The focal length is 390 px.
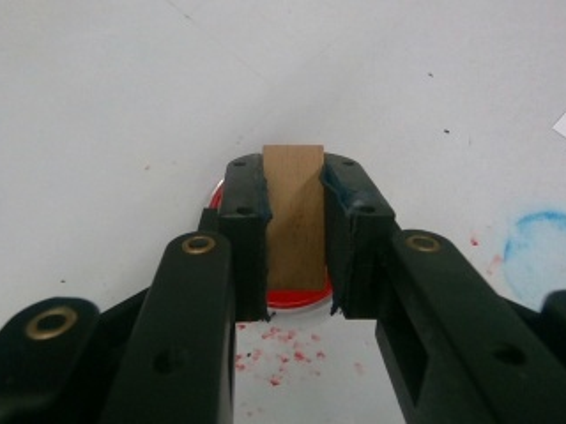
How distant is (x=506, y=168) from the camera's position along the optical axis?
19.8 cm

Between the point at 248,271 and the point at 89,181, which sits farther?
the point at 89,181

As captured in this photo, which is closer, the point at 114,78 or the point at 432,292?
the point at 432,292

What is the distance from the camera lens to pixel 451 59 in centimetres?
21.2

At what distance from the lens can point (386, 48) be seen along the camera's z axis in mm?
217

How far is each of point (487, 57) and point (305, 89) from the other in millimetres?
100

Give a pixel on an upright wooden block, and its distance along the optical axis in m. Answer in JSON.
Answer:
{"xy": [294, 212], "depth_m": 0.102}

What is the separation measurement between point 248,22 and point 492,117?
0.485 feet

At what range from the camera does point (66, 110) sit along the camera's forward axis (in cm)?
22.6

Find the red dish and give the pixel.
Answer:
[298,297]

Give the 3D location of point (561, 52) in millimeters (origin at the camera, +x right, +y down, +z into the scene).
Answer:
(148, -85, 208)

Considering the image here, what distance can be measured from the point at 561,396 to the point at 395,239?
39 mm

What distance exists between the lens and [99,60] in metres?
0.232

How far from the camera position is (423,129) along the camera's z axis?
0.206 metres

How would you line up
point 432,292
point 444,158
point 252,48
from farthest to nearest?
point 252,48
point 444,158
point 432,292

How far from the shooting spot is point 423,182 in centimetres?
20.0

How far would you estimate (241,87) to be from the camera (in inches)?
8.66

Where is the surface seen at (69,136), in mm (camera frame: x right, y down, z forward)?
(-126, -44, 222)

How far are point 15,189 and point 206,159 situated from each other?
11.5 centimetres
